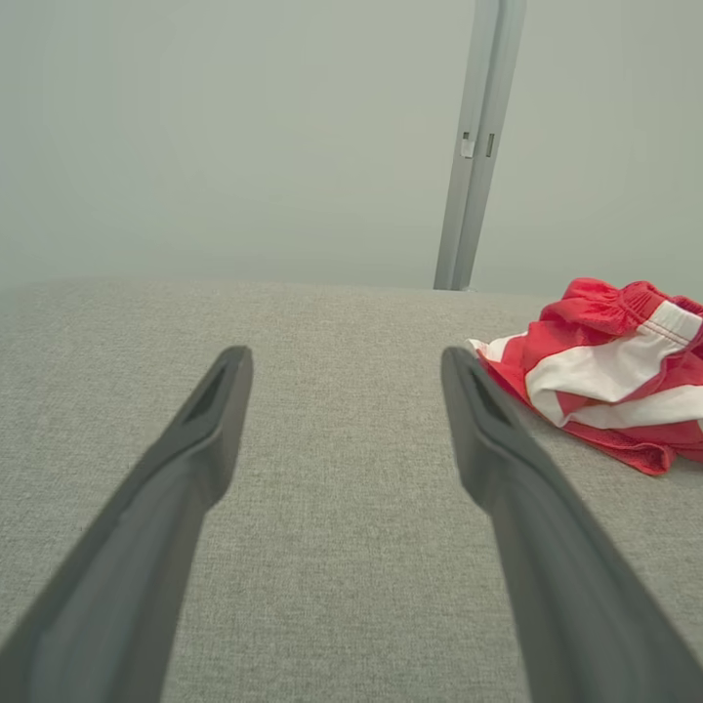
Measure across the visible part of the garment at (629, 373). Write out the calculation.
True span: about 9.7 cm
Endpoints: (595, 444), (667, 297)
Apparent span = sqrt((667 - 595)^2 + (444 - 297)^2) = 164 px
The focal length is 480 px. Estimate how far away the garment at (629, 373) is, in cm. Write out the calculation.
Depth = focal length * true span / apparent span = 480 * 9.7 / 164 = 28.4 cm
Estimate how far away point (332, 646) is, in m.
0.20
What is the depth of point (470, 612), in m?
0.21
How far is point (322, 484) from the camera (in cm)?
26.6
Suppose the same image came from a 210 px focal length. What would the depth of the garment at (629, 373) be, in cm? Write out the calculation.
Depth = focal length * true span / apparent span = 210 * 9.7 / 164 = 12.4 cm
